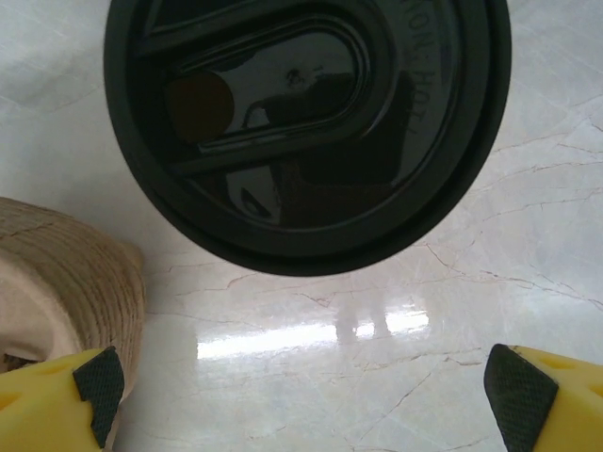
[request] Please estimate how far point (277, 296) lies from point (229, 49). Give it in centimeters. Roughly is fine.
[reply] Looks like 16 centimeters.
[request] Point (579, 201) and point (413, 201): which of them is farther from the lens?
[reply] Point (579, 201) is more distant.
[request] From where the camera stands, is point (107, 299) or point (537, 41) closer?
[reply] It looks like point (107, 299) is nearer.
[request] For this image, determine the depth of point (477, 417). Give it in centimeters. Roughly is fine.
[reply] Roughly 22 centimeters from the viewpoint.
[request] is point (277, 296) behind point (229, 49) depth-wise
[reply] yes
